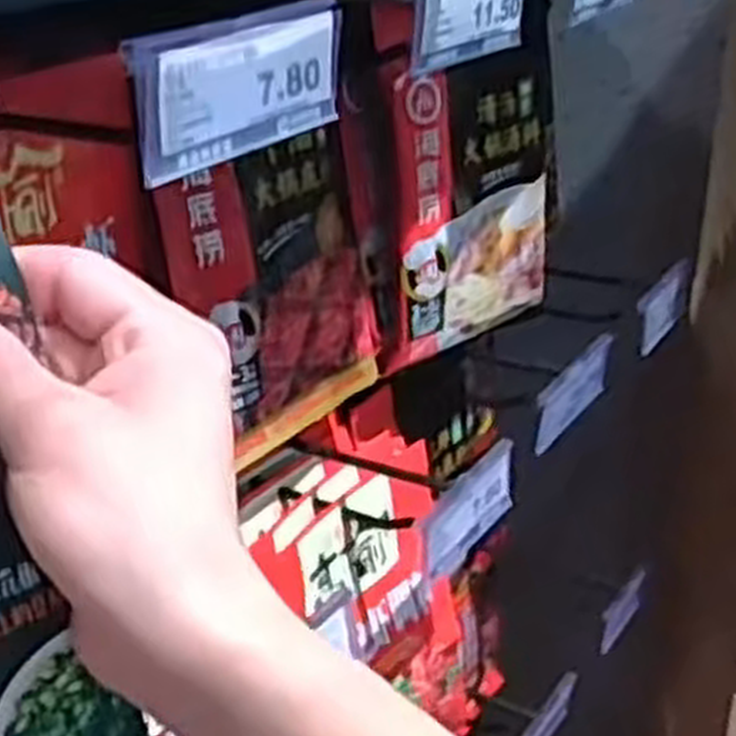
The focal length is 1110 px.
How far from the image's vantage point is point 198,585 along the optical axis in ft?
0.903

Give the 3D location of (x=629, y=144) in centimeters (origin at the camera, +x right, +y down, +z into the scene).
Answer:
(30.0, -25.6, 124.5)

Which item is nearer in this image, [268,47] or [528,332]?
[268,47]

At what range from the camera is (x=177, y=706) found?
0.285 meters

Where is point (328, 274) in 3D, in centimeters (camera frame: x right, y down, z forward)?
(-2.3, -5.6, 66.0)

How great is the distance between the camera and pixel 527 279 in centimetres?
78.5

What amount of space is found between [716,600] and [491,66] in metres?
0.549

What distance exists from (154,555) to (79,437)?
0.034m

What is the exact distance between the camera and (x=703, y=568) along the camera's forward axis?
100.4 cm

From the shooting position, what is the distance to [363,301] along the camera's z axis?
70.4cm

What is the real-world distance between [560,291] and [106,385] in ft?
3.721

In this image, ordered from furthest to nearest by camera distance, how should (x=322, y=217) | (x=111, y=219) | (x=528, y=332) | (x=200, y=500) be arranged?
1. (x=528, y=332)
2. (x=322, y=217)
3. (x=111, y=219)
4. (x=200, y=500)

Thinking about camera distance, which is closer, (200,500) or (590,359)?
(200,500)

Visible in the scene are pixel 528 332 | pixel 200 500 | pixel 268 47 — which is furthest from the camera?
pixel 528 332

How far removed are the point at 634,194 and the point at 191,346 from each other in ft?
3.374

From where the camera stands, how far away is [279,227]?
24.30 inches

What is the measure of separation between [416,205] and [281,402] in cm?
15.1

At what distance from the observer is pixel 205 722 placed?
0.933ft

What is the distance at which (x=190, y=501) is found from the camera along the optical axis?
0.283 m

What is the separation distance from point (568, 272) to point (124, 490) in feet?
3.785

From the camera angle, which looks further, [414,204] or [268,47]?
[414,204]

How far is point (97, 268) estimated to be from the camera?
12.34 inches

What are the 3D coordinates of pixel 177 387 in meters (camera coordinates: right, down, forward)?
(-0.049, 0.005, 0.298)
